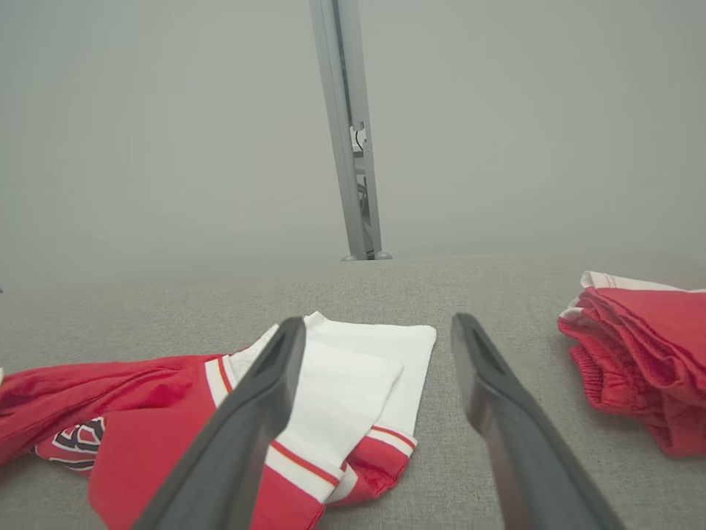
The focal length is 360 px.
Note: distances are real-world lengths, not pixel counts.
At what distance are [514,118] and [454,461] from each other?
0.59 m

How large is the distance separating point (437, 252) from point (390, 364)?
0.52 m

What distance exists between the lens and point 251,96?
26.18 inches

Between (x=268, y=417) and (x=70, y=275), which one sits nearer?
(x=268, y=417)

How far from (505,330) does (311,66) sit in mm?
544

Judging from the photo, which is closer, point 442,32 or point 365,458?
point 365,458

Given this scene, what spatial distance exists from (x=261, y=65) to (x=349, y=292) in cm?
46.4

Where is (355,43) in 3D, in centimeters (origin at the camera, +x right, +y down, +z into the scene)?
(0.5, -35.5, 61.1)

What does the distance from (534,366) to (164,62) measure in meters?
0.74

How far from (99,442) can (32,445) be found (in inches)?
3.05

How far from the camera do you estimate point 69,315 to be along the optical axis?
0.44m

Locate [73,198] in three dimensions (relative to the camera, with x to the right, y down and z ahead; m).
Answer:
(-0.593, -0.140, 0.804)

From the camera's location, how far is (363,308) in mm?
357

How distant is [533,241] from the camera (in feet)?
2.33

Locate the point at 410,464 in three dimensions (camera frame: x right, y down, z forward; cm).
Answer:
(3.4, 11.8, 20.4)

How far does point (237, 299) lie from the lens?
16.14 inches

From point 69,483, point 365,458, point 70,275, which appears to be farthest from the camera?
point 70,275

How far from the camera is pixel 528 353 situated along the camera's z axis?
0.889 feet

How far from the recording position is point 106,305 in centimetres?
44.4

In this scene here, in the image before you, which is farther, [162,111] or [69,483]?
[162,111]

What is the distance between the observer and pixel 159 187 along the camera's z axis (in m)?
0.77

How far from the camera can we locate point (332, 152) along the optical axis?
27.17 inches

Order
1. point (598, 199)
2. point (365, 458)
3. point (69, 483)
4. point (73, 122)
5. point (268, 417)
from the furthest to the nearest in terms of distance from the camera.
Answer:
point (73, 122) > point (598, 199) > point (69, 483) > point (365, 458) > point (268, 417)
